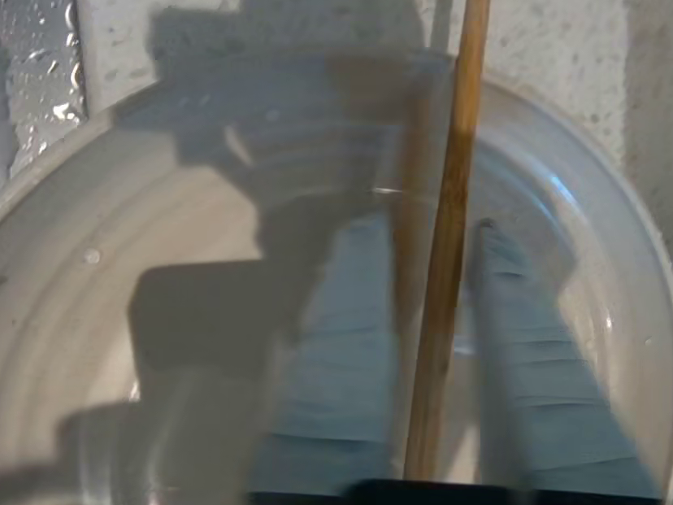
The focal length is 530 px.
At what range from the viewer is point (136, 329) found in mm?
139

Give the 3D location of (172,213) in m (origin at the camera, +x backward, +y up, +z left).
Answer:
(-0.136, 0.010, 0.041)

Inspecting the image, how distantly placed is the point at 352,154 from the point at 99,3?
73mm

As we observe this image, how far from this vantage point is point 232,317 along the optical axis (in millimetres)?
145

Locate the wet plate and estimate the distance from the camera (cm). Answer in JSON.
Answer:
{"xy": [58, 293], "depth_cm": 12.5}

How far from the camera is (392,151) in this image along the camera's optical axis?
0.480 feet

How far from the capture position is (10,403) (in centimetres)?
12.2

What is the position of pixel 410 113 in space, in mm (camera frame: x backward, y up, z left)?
(-142, 38, -20)

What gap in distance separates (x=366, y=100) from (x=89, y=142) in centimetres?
6.7

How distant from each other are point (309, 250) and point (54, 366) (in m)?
0.07

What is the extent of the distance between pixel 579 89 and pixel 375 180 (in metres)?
0.08

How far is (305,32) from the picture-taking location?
0.15m

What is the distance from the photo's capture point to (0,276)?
0.11 meters

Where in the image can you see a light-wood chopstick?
(454, 212)

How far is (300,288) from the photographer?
0.490 ft

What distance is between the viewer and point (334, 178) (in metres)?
0.15
